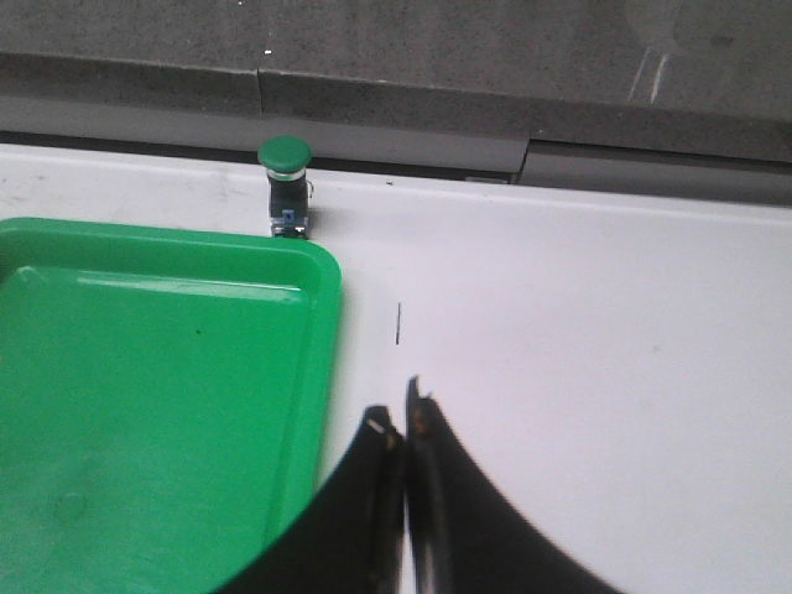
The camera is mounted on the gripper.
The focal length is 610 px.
The green button near (285, 154) is approximately 3.8 cm in width.
